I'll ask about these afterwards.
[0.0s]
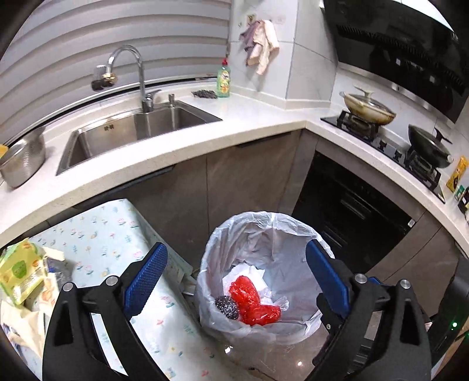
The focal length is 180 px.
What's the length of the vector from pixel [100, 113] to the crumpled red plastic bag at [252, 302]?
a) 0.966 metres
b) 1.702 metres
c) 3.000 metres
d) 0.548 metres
a) 0.966 metres
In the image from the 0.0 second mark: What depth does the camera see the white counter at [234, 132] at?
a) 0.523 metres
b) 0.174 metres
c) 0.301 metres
a) 0.523 metres
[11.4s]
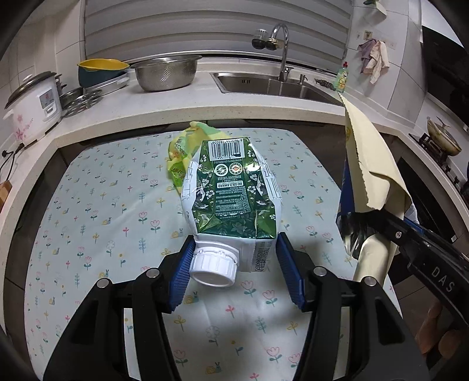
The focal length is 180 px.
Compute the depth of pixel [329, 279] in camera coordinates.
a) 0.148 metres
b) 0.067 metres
b) 0.067 metres
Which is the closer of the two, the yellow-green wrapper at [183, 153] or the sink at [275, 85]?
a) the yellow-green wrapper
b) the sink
a) the yellow-green wrapper
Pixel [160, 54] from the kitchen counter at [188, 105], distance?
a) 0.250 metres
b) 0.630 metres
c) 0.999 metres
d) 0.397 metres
b) 0.630 metres
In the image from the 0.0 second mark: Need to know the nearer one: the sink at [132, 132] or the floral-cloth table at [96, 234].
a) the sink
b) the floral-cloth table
b) the floral-cloth table
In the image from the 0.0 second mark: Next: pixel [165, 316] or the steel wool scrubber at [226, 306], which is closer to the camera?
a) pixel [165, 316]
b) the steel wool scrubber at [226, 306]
a) pixel [165, 316]
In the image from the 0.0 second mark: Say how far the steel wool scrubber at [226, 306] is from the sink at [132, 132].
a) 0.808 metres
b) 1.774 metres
a) 0.808 metres
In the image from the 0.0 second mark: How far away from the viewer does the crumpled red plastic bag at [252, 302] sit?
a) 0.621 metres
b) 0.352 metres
b) 0.352 metres
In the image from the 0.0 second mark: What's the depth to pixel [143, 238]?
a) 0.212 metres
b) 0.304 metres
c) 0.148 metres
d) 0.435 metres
b) 0.304 metres
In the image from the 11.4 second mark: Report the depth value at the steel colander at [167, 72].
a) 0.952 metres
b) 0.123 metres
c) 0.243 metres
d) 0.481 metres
d) 0.481 metres
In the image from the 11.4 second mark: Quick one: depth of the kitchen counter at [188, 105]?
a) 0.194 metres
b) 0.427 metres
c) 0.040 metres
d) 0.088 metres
b) 0.427 metres
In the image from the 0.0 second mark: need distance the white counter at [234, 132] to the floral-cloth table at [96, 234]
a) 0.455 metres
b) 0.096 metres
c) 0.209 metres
a) 0.455 metres
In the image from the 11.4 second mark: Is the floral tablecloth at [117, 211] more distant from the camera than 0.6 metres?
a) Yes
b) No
b) No
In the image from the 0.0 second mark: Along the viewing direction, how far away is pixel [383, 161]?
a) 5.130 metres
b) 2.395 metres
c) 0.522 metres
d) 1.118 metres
c) 0.522 metres
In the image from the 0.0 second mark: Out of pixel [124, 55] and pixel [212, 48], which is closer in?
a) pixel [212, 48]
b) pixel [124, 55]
b) pixel [124, 55]
